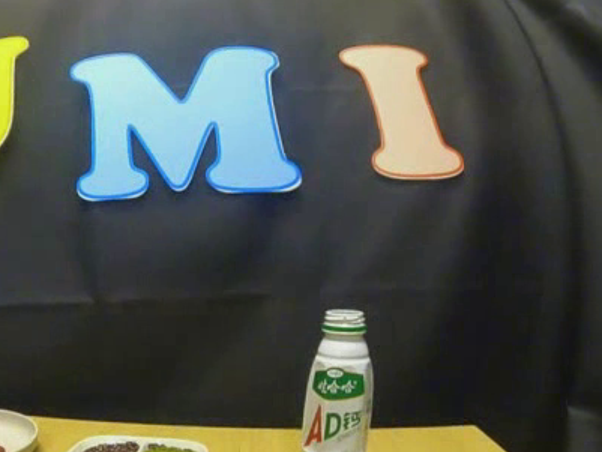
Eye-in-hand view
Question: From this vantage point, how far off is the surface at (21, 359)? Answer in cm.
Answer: 63.2 centimetres

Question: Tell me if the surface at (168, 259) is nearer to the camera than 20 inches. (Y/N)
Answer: N

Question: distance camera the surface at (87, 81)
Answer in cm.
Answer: 72.7 centimetres

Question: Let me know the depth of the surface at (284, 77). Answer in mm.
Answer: 783 millimetres

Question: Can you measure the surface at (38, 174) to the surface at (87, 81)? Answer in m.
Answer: 0.199 metres

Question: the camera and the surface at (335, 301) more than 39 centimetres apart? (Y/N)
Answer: Y

